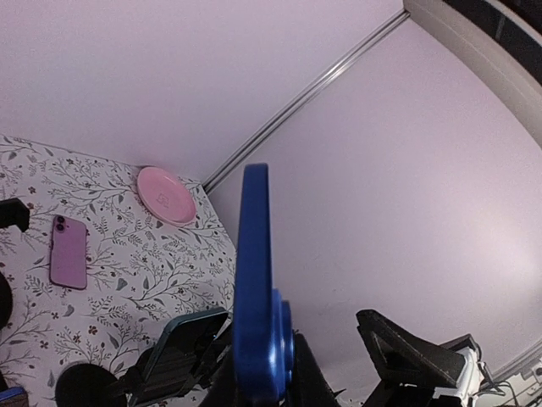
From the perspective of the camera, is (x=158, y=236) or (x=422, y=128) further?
(x=422, y=128)

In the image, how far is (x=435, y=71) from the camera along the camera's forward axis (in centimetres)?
71.2

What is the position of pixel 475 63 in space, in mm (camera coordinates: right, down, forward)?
(1680, -1101, 1744)

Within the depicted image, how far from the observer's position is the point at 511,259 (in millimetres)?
563

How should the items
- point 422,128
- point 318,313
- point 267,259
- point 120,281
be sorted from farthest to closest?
1. point 318,313
2. point 422,128
3. point 120,281
4. point 267,259

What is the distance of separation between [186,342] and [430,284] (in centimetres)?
68.1

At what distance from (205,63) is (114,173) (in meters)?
0.357

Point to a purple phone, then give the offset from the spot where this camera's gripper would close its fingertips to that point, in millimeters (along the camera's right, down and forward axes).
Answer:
(68, 250), offset (-358, 40, 334)

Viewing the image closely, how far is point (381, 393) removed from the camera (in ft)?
0.541

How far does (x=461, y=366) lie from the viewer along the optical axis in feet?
0.425

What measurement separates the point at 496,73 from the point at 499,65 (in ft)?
0.290

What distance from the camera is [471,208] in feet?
2.092

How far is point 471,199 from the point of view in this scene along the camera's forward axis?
0.640 meters

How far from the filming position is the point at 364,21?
73.4cm

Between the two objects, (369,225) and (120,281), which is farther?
(369,225)

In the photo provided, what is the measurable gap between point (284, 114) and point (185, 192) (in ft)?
1.311

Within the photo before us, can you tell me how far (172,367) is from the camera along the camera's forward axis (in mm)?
225

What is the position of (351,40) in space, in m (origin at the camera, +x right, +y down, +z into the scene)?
(0.258, -0.494, 0.782)
